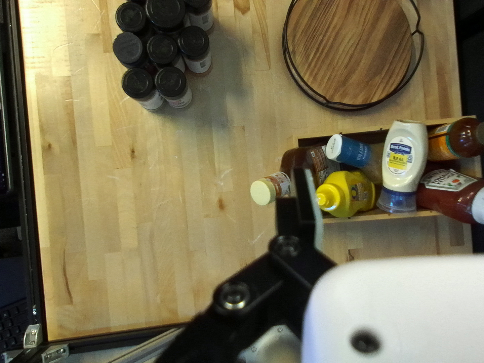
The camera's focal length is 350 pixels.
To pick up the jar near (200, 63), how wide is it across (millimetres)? I'd put it at 39 millimetres.
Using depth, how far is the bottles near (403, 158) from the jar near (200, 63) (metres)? The distance is about 0.34 metres.
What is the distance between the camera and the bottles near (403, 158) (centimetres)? Estimated at 51 centimetres.
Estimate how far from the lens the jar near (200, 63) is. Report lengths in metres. Its depth is about 0.54 metres.
